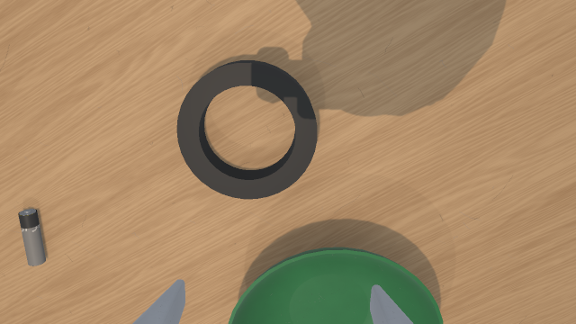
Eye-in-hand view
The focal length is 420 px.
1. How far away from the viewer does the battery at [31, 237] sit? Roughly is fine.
366mm
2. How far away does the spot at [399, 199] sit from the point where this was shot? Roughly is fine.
372mm
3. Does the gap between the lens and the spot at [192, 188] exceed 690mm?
Nope
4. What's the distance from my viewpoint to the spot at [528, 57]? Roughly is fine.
335mm
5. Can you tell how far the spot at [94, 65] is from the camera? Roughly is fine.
334mm
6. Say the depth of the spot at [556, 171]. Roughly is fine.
365mm
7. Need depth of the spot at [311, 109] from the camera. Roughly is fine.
322mm
